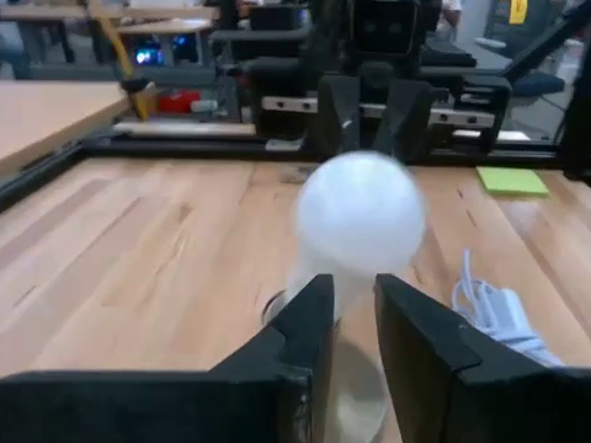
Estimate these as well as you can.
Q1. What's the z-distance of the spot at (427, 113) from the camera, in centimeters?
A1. 26.8 centimeters

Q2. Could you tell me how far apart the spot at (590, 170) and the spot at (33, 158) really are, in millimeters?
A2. 832 millimeters

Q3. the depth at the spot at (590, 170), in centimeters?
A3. 53.7 centimeters

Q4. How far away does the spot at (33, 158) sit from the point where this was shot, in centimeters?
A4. 64.4 centimeters

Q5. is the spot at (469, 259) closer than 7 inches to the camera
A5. nope

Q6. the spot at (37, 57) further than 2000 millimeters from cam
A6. yep

